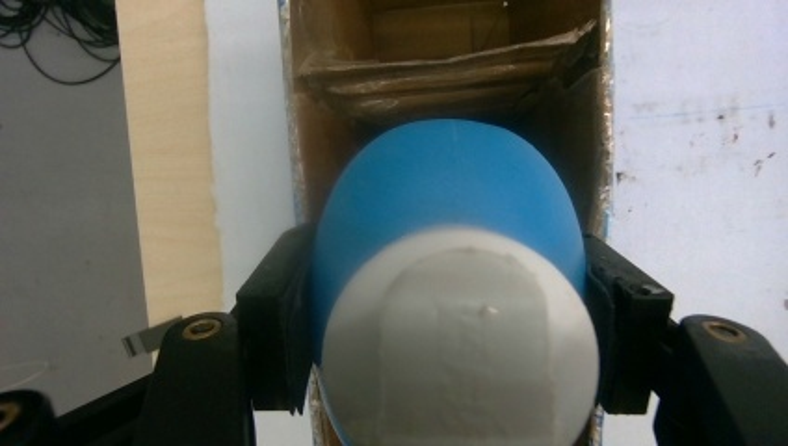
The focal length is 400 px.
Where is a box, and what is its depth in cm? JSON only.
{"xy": [497, 62], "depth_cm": 14.4}
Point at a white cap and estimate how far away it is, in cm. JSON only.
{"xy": [461, 357], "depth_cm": 5.7}
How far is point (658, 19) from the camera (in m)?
0.275
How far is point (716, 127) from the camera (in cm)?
27.5
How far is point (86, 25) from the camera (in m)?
1.024
